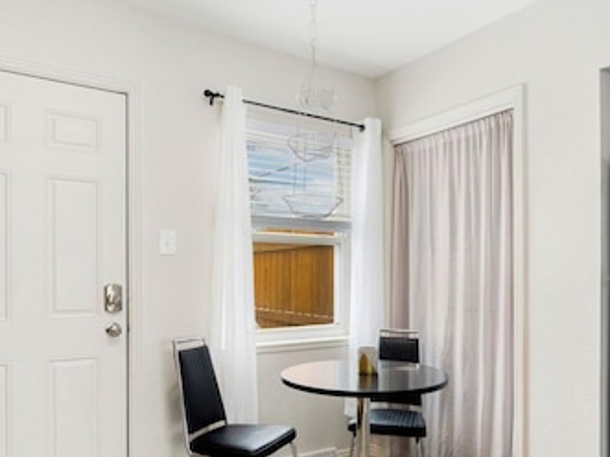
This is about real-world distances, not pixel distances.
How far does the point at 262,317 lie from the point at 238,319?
43cm

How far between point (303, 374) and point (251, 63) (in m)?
1.88

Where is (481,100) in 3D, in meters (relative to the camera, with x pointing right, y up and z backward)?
(0.99, 0.70, -2.96)

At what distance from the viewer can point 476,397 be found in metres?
2.92

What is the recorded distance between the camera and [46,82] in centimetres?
271

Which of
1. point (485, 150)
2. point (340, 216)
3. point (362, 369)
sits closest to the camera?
point (362, 369)

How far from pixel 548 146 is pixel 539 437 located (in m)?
1.44

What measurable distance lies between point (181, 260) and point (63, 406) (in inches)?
35.9

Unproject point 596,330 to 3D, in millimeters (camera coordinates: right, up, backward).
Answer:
(1318, -464, -2277)

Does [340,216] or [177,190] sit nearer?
[177,190]

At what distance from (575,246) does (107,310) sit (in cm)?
231

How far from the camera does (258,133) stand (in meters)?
3.36

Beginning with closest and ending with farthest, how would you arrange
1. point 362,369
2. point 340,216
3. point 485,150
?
point 362,369, point 485,150, point 340,216

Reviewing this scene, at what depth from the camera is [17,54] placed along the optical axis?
8.66 feet

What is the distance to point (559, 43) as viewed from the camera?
101 inches

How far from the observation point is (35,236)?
2.62 metres

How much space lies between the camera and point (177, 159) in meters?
2.98

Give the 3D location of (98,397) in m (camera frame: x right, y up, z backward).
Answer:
(-1.03, -0.85, -2.68)

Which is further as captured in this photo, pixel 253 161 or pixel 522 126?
pixel 253 161

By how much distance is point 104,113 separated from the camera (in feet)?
9.28

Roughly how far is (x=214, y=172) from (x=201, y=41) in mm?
730

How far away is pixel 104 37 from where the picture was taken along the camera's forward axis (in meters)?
2.85

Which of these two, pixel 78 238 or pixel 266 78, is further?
pixel 266 78
